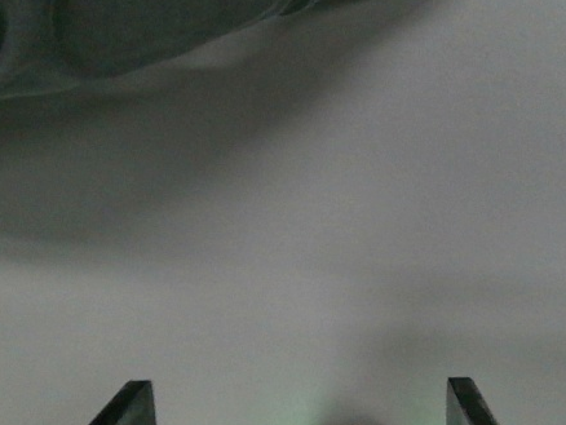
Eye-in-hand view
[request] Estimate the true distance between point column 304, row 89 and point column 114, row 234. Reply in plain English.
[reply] Taking depth into account, point column 304, row 89 and point column 114, row 234 are 292 mm apart.
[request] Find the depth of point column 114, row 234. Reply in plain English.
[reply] Point column 114, row 234 appears at a camera distance of 635 mm.
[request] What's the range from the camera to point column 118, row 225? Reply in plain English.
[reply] Point column 118, row 225 lies at roughly 631 mm from the camera.
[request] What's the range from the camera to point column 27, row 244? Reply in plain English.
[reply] Point column 27, row 244 is at a depth of 653 mm.
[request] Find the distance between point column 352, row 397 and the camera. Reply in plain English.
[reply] Point column 352, row 397 lies at roughly 662 mm from the camera.
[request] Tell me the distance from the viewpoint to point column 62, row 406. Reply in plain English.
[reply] In camera coordinates, point column 62, row 406 has a depth of 714 mm.
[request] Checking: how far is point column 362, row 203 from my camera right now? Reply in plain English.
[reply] By my estimate, point column 362, row 203 is 583 mm from the camera.
